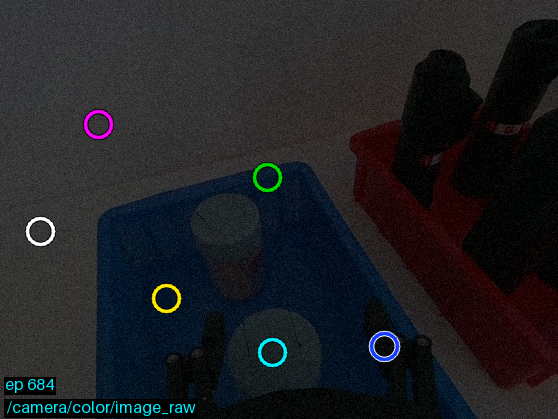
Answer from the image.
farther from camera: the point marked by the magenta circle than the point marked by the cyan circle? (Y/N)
Y.
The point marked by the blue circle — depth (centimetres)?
About 15.3 cm.
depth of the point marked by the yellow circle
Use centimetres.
About 28.7 cm.
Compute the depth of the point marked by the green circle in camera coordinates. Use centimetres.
About 29.2 cm.
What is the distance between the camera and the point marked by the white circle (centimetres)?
About 34.5 cm.
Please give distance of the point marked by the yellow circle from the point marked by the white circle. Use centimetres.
About 16.7 cm.
